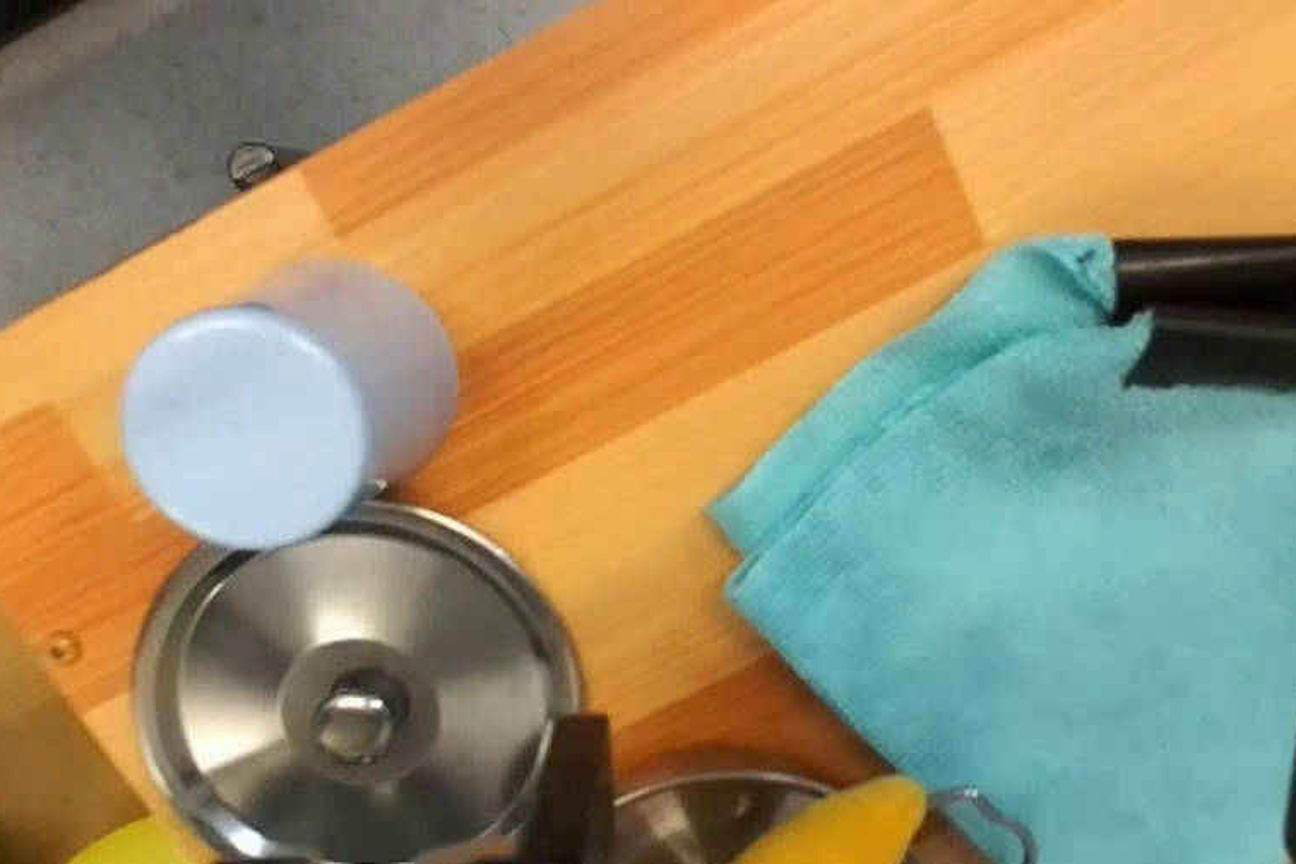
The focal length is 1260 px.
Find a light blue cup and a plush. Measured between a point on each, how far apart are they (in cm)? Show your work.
Light blue cup: pixel (267, 411), depth ≈ 19.7 cm
Plush: pixel (832, 858), depth ≈ 26.2 cm
Difference across the image ≈ 12.5 cm
Depth difference = 26.2 - 19.7 = 6.5 cm
Total distance = √(difference across the image² + depth difference²) = √(12.5² + 6.5²) = 14.1 cm
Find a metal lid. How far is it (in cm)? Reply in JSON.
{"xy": [358, 686], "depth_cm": 28.0}
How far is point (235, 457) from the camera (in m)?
0.20
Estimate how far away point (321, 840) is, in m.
0.29
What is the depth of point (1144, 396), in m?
0.27
